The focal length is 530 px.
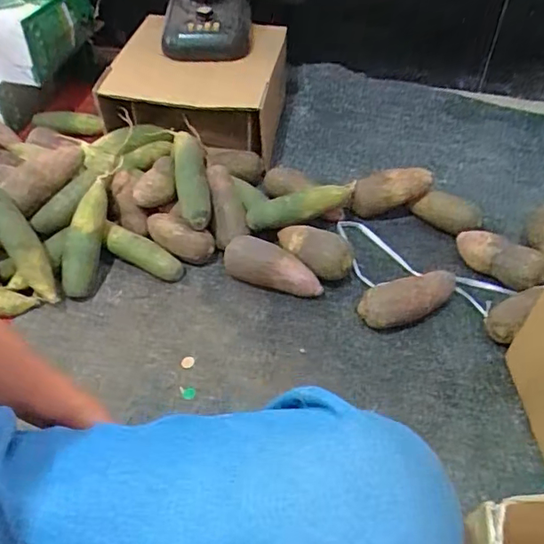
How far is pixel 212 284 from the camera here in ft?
3.03

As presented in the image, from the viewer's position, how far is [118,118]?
1.04m

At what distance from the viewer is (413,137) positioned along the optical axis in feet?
3.92

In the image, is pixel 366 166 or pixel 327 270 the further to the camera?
pixel 366 166

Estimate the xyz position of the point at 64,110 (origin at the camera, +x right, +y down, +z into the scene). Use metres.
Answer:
(-0.458, -0.356, 1.166)

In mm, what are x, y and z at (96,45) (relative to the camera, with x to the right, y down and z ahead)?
(-434, -560, 1305)

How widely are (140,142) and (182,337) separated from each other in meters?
0.44

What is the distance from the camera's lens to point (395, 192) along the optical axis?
0.99m

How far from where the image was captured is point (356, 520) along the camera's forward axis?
0.714 feet

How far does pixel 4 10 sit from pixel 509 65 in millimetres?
1077

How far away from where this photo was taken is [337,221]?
1018 mm

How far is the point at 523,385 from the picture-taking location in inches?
30.79

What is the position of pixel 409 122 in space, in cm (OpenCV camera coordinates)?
(31.5, -34.4, 121.2)

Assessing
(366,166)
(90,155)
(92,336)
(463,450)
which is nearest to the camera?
(463,450)

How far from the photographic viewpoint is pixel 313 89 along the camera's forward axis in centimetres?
126.0

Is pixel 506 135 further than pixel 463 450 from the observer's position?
Yes

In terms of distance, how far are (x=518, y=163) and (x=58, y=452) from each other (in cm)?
112.9

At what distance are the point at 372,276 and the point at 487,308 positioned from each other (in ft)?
0.64

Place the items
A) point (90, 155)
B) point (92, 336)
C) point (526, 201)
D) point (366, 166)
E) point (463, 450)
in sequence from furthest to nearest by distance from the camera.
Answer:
1. point (366, 166)
2. point (526, 201)
3. point (90, 155)
4. point (92, 336)
5. point (463, 450)

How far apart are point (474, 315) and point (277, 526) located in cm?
73.3

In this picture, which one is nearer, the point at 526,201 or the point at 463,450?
the point at 463,450

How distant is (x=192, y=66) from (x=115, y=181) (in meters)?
0.34

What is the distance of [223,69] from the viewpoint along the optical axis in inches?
43.62
